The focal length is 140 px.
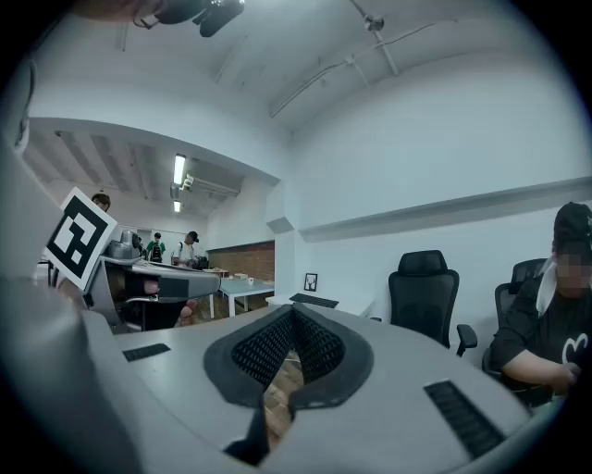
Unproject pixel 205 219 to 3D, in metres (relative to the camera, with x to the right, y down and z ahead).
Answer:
(-3.957, -0.691, 5.631)

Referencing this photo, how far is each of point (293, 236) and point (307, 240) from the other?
19.8 cm

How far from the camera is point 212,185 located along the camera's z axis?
2.999m

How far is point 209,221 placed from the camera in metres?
5.493

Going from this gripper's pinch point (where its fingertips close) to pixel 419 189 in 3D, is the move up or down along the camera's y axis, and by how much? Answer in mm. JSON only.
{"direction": "up", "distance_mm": 397}

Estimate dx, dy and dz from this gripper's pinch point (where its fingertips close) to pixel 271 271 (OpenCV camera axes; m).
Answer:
(-0.367, 0.542, 2.121)

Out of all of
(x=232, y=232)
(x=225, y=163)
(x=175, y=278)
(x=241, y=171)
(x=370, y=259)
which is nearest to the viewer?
(x=175, y=278)

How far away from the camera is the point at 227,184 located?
339.6 cm

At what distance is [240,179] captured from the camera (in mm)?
3266

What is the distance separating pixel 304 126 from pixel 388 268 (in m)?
2.217

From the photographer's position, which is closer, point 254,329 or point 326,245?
point 254,329

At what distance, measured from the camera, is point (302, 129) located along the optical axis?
6.181 feet

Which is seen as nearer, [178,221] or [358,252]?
[358,252]

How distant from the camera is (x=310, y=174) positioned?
163.2cm

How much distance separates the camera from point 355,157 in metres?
1.220

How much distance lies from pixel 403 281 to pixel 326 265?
78.6cm

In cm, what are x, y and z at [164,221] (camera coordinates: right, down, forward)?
(-516.0, -54.0, 435.1)

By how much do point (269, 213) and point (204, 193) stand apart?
3402 mm

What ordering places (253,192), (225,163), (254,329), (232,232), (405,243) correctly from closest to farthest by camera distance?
(254,329) < (405,243) < (225,163) < (253,192) < (232,232)

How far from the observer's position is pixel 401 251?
3.274 feet

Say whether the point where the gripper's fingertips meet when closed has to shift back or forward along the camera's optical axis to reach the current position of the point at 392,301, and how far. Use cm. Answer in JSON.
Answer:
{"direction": "forward", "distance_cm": 78.7}

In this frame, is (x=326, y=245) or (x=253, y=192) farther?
(x=253, y=192)

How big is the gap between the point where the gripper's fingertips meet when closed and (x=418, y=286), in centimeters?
116.6

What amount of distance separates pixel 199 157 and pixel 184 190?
3170mm

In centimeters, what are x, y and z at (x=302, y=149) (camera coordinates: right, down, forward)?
(10.9, -122.1, 180.6)

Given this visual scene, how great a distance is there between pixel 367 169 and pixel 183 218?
6.537 meters

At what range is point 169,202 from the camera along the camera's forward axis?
4276mm
